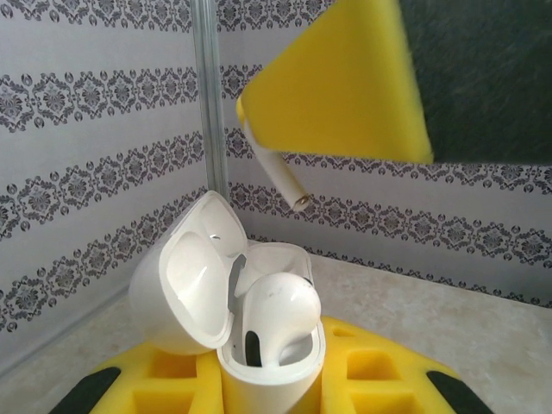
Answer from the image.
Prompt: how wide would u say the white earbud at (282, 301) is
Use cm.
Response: 1.7 centimeters.

